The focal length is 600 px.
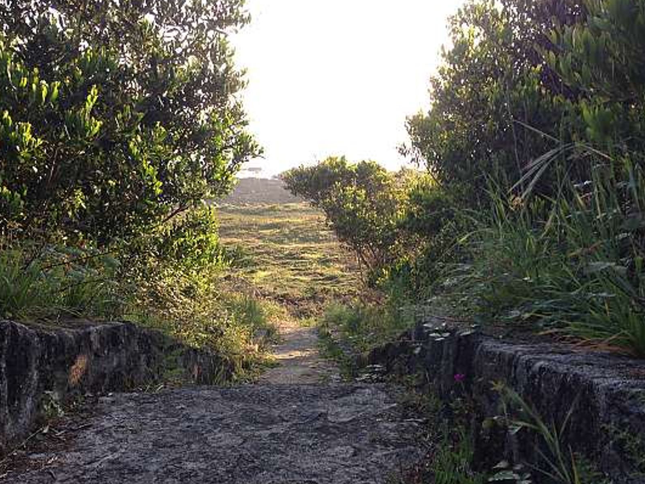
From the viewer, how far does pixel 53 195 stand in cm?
584

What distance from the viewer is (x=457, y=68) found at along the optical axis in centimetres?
857

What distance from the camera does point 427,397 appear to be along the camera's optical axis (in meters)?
3.61

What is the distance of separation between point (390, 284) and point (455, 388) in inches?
269

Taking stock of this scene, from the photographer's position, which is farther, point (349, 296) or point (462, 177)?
point (349, 296)

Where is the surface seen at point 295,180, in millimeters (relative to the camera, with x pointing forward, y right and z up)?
(19852, -887, 2030)

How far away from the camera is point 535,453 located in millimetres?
2066

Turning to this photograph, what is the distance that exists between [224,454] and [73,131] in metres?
3.78

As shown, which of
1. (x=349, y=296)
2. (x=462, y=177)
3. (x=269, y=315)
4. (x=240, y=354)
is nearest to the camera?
(x=462, y=177)

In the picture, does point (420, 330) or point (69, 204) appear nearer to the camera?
point (420, 330)

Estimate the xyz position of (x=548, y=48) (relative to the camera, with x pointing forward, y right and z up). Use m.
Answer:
(6.93, 2.55, 2.19)

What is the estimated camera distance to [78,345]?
3668 mm

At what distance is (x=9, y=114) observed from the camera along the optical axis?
5.31 metres

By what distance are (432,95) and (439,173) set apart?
1.80m

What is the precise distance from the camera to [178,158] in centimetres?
731

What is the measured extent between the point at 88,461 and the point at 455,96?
7014 mm

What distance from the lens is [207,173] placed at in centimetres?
776

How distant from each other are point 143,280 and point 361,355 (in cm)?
290

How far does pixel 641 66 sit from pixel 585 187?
63.3 inches

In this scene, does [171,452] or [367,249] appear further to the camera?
[367,249]

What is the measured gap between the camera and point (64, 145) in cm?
561

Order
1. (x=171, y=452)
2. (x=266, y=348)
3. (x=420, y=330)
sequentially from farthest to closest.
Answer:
(x=266, y=348) > (x=420, y=330) > (x=171, y=452)

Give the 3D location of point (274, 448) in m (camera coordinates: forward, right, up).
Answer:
(3.08, -0.25, -1.08)
